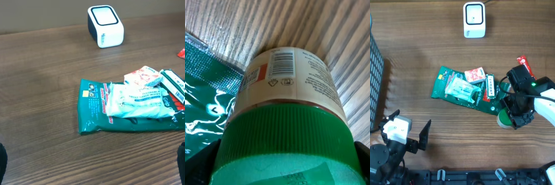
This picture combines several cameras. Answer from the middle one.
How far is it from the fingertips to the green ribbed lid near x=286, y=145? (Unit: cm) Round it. 3 cm
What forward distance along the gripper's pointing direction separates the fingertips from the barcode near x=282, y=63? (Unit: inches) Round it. 1 in
